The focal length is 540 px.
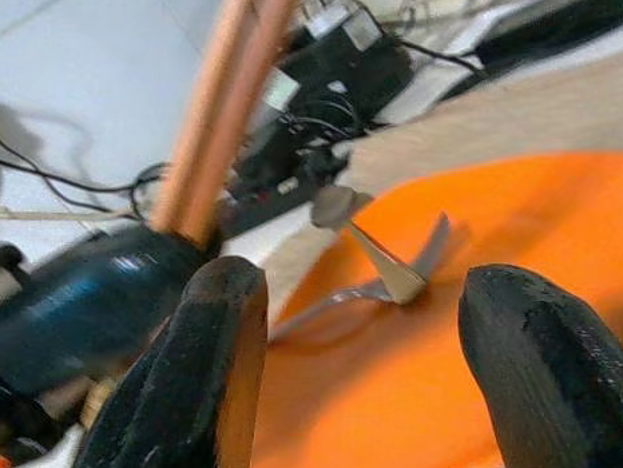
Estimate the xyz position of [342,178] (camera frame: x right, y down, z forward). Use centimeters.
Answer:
(3.0, -5.3, 51.0)

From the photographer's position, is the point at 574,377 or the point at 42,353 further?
the point at 42,353

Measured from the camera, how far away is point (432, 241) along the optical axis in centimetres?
28.8

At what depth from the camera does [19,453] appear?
15.7cm

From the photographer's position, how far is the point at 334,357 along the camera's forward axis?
272 millimetres

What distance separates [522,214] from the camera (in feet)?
0.883

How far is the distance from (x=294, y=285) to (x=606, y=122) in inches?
8.67

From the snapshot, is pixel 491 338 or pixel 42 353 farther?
pixel 42 353

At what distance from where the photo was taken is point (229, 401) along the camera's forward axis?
66mm

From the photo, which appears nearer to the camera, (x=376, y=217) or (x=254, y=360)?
(x=254, y=360)

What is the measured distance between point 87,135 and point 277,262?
414 millimetres

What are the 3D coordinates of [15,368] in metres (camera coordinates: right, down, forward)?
(-0.078, 0.035, 0.141)

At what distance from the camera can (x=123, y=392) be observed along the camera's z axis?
6.6 centimetres

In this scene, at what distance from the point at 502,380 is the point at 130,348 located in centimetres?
9.3

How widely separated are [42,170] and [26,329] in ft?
2.110

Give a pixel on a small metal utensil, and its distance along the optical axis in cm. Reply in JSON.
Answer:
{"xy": [399, 278], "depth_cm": 28.6}

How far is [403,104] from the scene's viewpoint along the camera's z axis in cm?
60.7

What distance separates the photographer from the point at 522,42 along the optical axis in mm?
466
